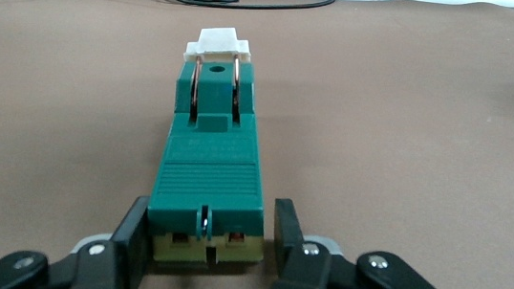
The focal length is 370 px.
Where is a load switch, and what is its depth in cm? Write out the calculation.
Location: (206, 166)
Edges: (163, 149), (258, 145)
Size in the image = sqrt((258 - 163)**2 + (149 - 145)**2) = 95 px
Real size ~ 4.2 cm
Distance = focal length * real size / size in the image = 370 * 4.2 / 95 = 16.4 cm
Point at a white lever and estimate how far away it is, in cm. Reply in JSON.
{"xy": [216, 43], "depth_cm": 22.4}
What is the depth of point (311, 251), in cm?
11.4
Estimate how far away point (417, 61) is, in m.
0.366
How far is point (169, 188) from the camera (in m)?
0.145
